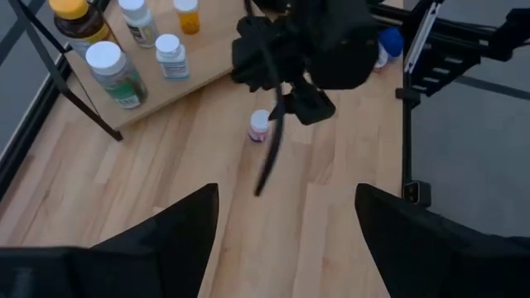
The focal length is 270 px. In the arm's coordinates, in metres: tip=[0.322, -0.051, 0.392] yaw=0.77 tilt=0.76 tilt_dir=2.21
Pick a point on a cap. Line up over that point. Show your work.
Cap: pixel (105, 58)
Where the gripper would land: (246, 251)
Error right in the picture ≈ -0.224 m
Error up in the picture ≈ 0.256 m
Picture right, in the arm's axes = (cos(yaw), sin(yaw)) = (cos(0.77), sin(0.77)) = (0.718, 0.696)
Picture up, in the arm's axes = (-sin(yaw), cos(yaw)) = (-0.696, 0.718)
Move = error right × picture right + error up × picture up = -0.224 × (0.718, 0.696) + 0.256 × (-0.696, 0.718) = (-0.339, 0.028) m
New position = tip + move = (0.322, -0.051) + (-0.339, 0.028) = (-0.017, -0.023) m
Length of the move = √((-0.339)² + 0.028²) = 0.340 m
Lined up already (within 0.02 m)? 0.340 ≥ 0.02, so no
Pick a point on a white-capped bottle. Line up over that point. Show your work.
White-capped bottle: pixel (171, 60)
Where the gripper would land: (246, 251)
Error right in the picture ≈ -0.145 m
Error up in the picture ≈ 0.305 m
Picture right, in the arm's axes = (cos(yaw), sin(yaw)) = (cos(0.77), sin(0.77)) = (0.718, 0.696)
Picture up, in the arm's axes = (-sin(yaw), cos(yaw)) = (-0.696, 0.718)
Move = error right × picture right + error up × picture up = -0.145 × (0.718, 0.696) + 0.305 × (-0.696, 0.718) = (-0.316, 0.118) m
New position = tip + move = (0.322, -0.051) + (-0.316, 0.118) = (0.006, 0.067) m
Length of the move = √((-0.316)² + 0.118²) = 0.337 m
Lined up already (within 0.02 m)? 0.337 ≥ 0.02, so no
